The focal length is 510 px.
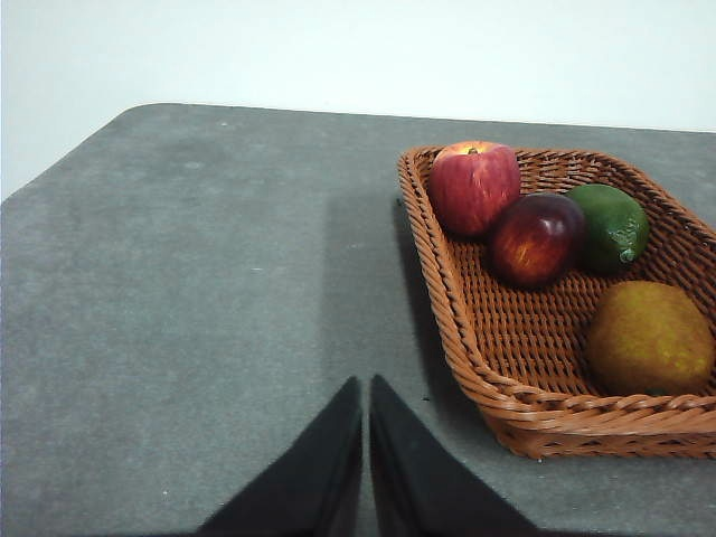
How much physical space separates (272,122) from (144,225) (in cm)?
29.6

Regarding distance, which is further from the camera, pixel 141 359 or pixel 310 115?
pixel 310 115

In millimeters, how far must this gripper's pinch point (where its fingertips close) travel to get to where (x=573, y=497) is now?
160

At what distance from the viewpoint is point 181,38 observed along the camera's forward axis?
2.117 ft

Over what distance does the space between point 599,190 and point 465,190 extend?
98mm

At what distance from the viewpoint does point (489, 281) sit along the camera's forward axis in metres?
0.356

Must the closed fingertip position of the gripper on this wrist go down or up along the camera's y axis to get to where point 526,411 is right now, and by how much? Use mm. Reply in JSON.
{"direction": "down", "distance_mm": 26}

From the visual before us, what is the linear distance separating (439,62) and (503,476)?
58.2 cm

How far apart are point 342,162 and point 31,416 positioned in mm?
385

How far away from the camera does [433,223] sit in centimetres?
32.0

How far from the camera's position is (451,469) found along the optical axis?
8.1cm

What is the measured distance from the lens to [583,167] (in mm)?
439

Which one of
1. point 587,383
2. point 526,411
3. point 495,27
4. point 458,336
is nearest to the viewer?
point 526,411

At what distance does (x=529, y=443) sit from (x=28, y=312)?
29.9cm

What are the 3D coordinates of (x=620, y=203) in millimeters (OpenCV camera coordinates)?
(176, -46, 355)

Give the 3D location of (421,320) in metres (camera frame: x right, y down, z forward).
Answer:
(0.036, 0.033, 0.331)

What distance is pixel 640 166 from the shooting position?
23.72 inches

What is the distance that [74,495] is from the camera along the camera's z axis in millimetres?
217

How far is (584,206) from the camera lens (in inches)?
14.24

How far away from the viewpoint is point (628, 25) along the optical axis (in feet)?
2.185

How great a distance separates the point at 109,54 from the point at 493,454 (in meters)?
0.667

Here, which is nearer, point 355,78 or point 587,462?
point 587,462

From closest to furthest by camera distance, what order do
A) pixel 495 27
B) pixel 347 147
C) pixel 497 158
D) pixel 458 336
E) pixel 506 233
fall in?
pixel 458 336
pixel 506 233
pixel 497 158
pixel 347 147
pixel 495 27

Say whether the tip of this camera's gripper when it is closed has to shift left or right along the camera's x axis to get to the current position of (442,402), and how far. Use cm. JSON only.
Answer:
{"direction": "right", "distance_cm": 4.0}

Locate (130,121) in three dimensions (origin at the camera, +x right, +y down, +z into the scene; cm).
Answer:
(-29.3, -18.3, 63.2)

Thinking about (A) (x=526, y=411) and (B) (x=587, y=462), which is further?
(B) (x=587, y=462)

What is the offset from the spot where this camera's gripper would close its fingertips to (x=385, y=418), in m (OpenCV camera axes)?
(0.003, -0.001, -0.025)
